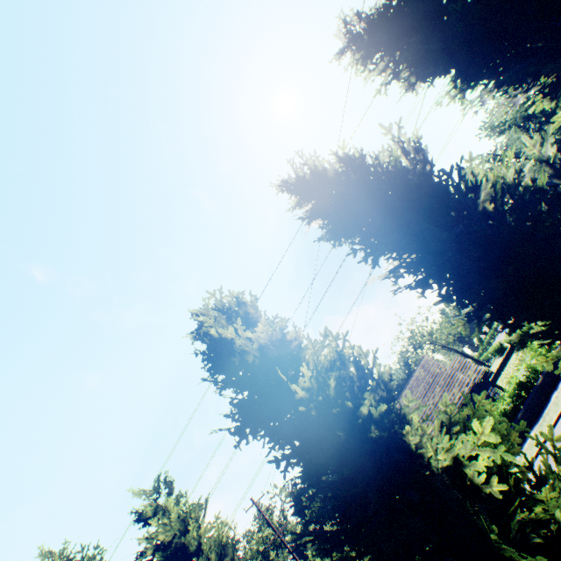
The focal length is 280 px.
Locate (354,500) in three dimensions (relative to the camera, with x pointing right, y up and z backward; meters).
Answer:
(1.35, -4.01, -5.12)

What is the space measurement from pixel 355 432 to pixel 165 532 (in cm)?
623

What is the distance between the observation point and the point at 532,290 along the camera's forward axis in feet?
15.8

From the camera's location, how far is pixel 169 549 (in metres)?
7.53

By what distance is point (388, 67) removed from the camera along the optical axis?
29.6ft

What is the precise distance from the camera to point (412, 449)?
16.9 feet

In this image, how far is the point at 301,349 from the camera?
7.91 meters

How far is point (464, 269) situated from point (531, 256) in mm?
1070

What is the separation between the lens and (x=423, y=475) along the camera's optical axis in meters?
5.43

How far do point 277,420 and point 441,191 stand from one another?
655cm

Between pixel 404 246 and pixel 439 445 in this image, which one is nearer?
pixel 439 445

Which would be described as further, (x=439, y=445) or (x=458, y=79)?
(x=458, y=79)

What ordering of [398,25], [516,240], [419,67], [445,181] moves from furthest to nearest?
1. [419,67]
2. [398,25]
3. [445,181]
4. [516,240]

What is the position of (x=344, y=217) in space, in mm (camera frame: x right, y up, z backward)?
(1670, 1624, -7270)

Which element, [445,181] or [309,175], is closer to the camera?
[445,181]

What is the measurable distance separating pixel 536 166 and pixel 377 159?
31488mm

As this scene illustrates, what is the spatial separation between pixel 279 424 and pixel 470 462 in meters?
4.44

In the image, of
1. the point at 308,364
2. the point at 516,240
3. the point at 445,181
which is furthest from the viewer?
the point at 308,364

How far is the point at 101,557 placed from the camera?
10.2 m

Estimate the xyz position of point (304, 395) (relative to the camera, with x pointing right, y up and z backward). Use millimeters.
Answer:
(513, -2454, -5973)

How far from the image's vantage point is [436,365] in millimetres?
25984

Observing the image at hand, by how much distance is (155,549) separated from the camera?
7.87m

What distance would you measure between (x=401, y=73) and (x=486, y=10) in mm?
2755
